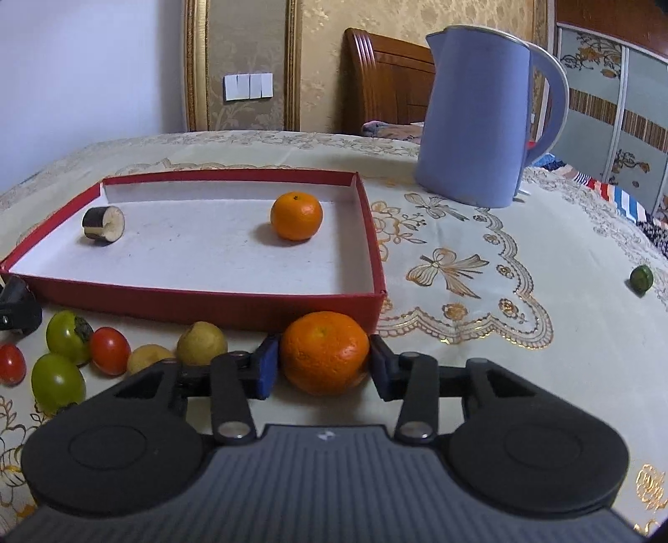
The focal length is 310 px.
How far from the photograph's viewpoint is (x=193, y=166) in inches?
17.29

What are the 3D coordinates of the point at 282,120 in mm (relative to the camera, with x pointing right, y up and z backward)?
(-158, 528, -1043)

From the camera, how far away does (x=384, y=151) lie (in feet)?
1.718

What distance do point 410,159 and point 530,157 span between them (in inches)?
8.23

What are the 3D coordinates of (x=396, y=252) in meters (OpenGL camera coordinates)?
(0.059, 0.011, -0.254)

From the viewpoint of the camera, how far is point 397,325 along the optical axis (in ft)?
0.613

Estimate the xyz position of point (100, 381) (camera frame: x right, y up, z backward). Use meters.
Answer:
(-0.127, -0.066, -0.133)

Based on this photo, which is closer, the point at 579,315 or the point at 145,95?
the point at 579,315

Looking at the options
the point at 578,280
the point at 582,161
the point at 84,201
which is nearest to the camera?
the point at 578,280

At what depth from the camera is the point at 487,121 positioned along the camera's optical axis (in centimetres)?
30.5

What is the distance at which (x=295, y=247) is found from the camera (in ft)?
0.819

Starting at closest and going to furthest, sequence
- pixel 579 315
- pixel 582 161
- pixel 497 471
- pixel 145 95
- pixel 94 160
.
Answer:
pixel 497 471 → pixel 579 315 → pixel 94 160 → pixel 145 95 → pixel 582 161

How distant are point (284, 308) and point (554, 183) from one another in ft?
2.053

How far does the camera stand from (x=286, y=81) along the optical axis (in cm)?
96.9

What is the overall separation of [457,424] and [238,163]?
0.438 metres

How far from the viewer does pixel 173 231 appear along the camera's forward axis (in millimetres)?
268

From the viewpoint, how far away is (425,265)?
0.241 metres

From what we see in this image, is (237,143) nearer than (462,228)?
No

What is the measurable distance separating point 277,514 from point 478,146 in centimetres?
39.0

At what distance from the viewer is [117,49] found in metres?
0.647

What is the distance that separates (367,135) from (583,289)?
3.362ft

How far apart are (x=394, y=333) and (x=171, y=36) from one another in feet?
3.650
